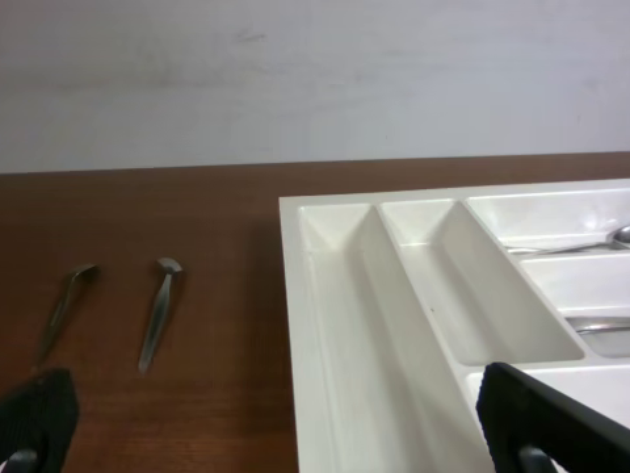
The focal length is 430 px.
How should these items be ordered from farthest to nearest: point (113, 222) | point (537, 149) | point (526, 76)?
point (537, 149) > point (526, 76) > point (113, 222)

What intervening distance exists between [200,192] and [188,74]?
15.9cm

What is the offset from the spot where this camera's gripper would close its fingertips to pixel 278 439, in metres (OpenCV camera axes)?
(-0.014, 0.091, 0.166)

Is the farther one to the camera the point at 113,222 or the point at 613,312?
the point at 113,222

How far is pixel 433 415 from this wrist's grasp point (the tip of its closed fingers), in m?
0.22

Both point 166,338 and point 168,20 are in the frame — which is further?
point 168,20

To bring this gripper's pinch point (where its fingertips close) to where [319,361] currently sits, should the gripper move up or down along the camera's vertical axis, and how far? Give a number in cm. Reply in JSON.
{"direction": "down", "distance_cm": 3.8}

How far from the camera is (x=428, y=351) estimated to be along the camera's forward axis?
0.923ft

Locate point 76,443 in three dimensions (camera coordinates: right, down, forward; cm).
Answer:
(-14.9, 13.0, 25.4)

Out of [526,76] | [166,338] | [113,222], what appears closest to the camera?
[166,338]

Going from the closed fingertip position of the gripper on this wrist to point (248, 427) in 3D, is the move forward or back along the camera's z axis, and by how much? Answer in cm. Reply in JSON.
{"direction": "forward", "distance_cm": 17.2}

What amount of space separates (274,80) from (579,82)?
1.340ft

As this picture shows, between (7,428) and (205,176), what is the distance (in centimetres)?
53.3

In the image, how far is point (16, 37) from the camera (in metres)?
0.51

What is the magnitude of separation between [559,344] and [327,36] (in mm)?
439

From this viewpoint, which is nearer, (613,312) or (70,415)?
(70,415)

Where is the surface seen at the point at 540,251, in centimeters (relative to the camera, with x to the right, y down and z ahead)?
(21.8, 1.5, 43.1)

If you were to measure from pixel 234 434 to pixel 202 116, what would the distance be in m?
0.44

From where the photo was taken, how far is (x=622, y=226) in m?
0.45

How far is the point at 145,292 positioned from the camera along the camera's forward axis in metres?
0.38

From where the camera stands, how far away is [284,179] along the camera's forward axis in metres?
0.57

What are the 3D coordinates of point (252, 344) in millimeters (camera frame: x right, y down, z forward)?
(-49, 83, 326)

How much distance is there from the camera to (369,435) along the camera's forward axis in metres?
0.28

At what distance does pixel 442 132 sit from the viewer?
61.5 cm

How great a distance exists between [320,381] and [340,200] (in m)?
0.21

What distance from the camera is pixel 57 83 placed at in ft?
1.78

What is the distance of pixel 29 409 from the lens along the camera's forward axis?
74mm
